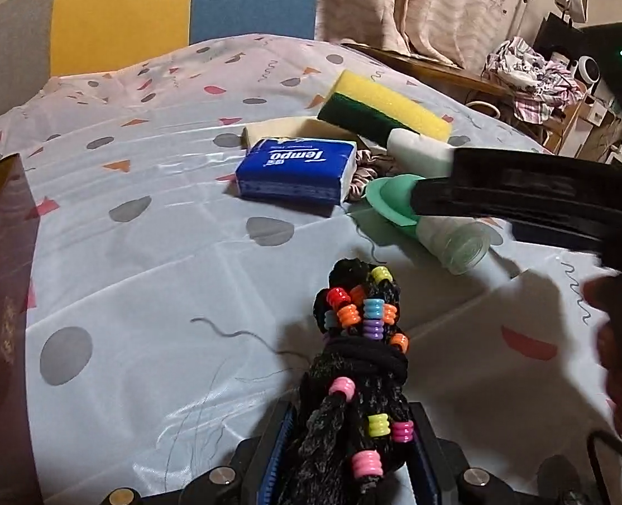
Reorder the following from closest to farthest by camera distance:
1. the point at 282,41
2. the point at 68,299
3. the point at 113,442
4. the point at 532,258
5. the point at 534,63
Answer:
the point at 113,442, the point at 68,299, the point at 532,258, the point at 282,41, the point at 534,63

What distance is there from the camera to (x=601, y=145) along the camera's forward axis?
187.6 centimetres

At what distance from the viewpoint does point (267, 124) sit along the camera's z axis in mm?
312

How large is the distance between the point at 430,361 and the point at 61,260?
213mm

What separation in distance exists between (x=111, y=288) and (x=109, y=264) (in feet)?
0.065

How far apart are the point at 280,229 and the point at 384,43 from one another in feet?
3.470

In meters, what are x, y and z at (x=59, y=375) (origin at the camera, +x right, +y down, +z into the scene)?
(-0.112, 0.046, 0.113)

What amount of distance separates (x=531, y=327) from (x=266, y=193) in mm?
191

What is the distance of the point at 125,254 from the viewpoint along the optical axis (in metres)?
0.175

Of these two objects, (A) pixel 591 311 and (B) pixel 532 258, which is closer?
(A) pixel 591 311

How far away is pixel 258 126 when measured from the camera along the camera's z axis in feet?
1.013

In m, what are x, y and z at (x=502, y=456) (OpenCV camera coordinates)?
(0.080, 0.083, 0.108)

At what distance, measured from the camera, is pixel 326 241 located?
8.17 inches

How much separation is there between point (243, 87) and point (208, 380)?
0.496 metres

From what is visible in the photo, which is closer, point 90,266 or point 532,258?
point 90,266

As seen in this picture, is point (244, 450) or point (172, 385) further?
point (172, 385)

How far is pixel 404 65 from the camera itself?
0.883 meters

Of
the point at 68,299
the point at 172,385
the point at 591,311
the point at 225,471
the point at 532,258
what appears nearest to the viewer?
the point at 225,471

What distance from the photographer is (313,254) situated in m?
0.196

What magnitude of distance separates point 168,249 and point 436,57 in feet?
4.278

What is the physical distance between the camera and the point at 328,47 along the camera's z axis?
0.604 m

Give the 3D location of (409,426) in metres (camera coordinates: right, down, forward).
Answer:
(0.028, 0.049, 0.085)

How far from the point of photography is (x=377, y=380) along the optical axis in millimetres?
96
